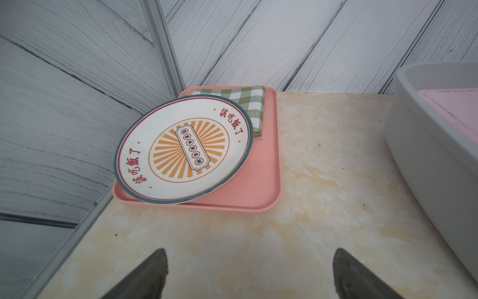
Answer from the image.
Prompt: Compute the depth of the pink tray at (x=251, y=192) in camera coordinates. Answer in mm.
Response: 214 millimetres

Prompt: In image space from the wrist cam, does the gripper go up or down toward the green checked cloth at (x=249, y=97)?
Response: up

Prompt: Looking at the gripper, is the green checked cloth off to its left or its right?
Response: right

Prompt: Which way should I jog the tool to line it up with the plate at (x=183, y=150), left or right?
Response: left

Prompt: How much reach is still needed along the approach axis to get level with the plate in mm?
Response: 170 millimetres

Prompt: Could you work out how far sideways the hand must move to line up with the pink tray in mm?
Response: right by 10 millimetres

